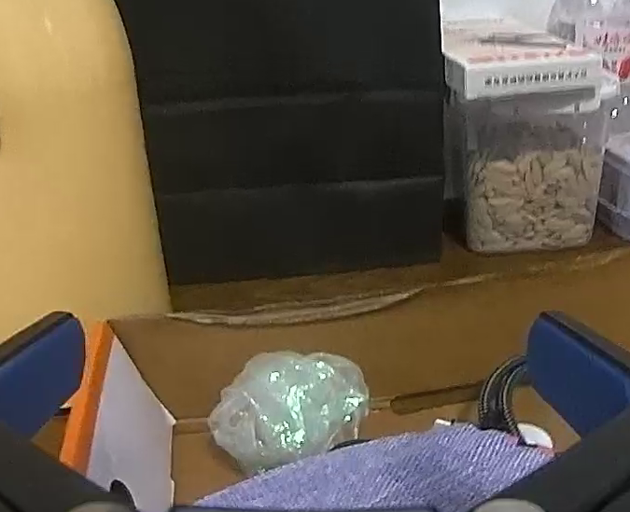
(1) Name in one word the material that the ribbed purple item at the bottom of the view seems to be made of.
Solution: Fabric
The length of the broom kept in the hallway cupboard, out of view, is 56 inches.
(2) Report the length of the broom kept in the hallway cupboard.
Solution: The broom is 56 inches long.
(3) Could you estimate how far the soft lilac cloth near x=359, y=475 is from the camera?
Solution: The distance from the camera to the soft lilac cloth near x=359, y=475 is 23.9 centimetres.
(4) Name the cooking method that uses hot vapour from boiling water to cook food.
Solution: Steaming
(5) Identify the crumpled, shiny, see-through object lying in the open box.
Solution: It looks like a crumpled clear plastic bag or wrap.
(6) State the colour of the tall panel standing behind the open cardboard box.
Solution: The tall panel is black.
